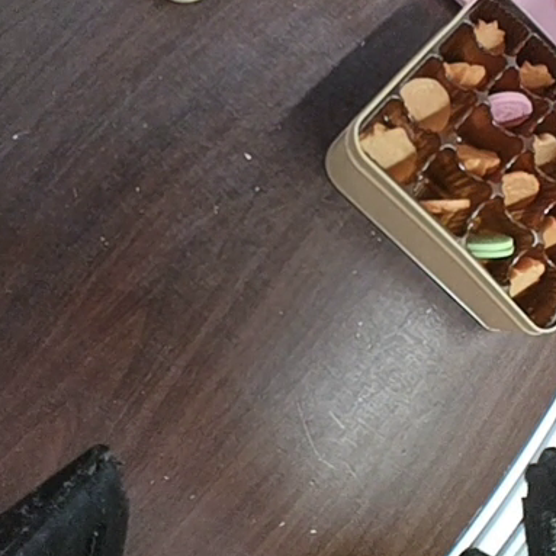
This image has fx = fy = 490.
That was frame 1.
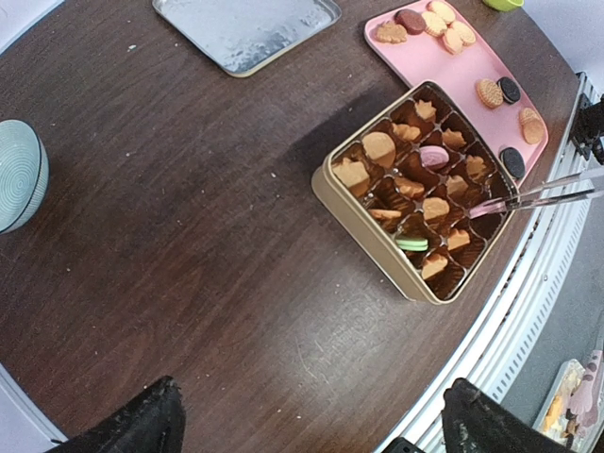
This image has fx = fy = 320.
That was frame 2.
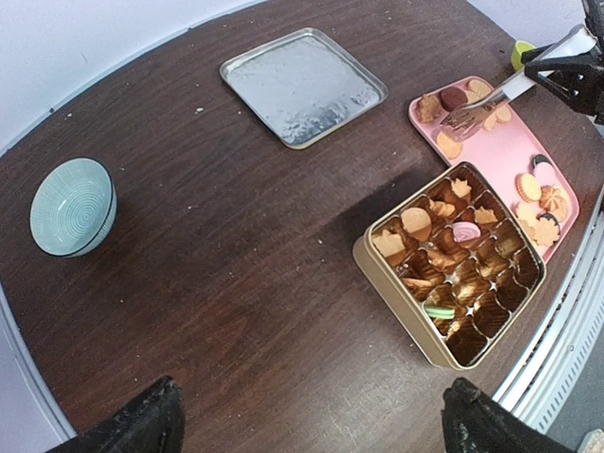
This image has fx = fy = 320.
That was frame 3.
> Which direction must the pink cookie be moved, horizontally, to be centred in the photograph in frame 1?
left
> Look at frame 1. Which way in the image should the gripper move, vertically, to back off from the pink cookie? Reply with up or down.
down
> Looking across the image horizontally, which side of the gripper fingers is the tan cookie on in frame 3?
right
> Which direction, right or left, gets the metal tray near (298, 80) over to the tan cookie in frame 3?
right
